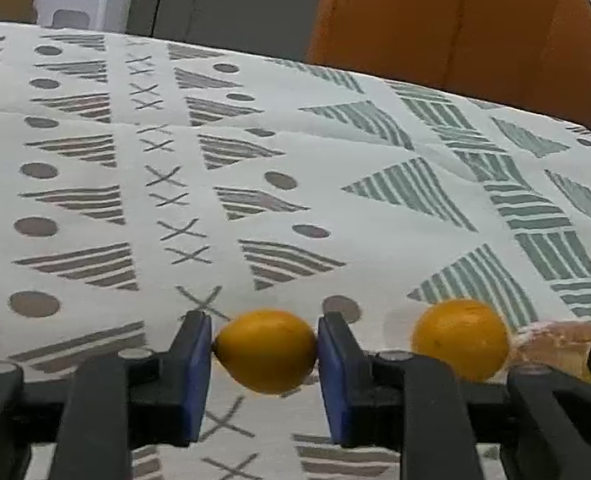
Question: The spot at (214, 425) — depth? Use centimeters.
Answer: 20.5 centimeters

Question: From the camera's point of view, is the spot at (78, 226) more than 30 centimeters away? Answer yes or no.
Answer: no

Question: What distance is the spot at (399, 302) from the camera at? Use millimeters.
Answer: 278 millimeters

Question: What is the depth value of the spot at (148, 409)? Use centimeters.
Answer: 9.7 centimeters

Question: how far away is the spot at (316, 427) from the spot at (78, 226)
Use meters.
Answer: 0.128 meters

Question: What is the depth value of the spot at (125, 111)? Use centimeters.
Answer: 34.3 centimeters

